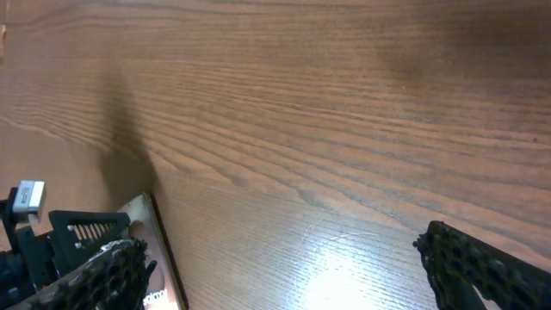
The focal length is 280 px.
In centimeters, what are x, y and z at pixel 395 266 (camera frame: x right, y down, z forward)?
(10.4, 9.5, 23.4)

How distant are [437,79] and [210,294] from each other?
12.67 inches

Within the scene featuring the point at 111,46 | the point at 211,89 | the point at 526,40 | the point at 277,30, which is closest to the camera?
the point at 526,40

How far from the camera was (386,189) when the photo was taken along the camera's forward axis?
0.785 ft

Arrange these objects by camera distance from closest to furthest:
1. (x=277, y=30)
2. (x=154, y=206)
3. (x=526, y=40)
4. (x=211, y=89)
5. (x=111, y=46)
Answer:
(x=526, y=40), (x=277, y=30), (x=211, y=89), (x=154, y=206), (x=111, y=46)

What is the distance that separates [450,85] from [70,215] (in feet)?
1.266

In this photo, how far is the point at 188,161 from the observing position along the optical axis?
347mm

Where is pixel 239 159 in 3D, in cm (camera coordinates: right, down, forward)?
(-3.7, 0.7, 31.2)

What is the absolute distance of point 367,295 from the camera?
0.801 feet

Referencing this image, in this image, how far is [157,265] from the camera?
35.9 cm

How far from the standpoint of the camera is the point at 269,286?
0.289 meters

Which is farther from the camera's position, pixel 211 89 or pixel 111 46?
pixel 111 46

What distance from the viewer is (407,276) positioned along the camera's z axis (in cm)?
23.0

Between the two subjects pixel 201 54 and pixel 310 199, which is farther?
pixel 201 54

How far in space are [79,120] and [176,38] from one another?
243 mm

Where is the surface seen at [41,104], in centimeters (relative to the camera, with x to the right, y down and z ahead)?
(-44.1, -9.4, 52.8)

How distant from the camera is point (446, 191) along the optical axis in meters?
0.219

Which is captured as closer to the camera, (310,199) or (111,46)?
(310,199)

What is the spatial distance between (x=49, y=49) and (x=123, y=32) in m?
0.221

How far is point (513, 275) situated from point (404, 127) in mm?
188

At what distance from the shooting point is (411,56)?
0.233 m

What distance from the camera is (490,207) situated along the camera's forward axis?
0.206 metres

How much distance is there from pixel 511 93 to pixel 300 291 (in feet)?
0.798
